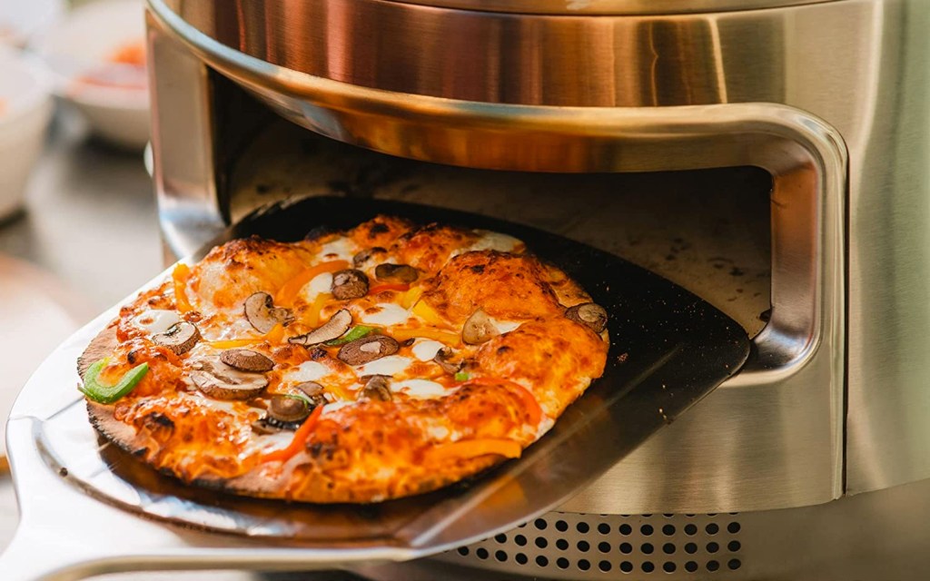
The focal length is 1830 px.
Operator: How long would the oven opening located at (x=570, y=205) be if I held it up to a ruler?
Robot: My estimate is 349 millimeters.
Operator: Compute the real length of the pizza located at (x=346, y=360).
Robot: It comes to about 266 millimeters.
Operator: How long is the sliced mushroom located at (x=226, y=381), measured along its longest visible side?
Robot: Estimated 38 millimeters.
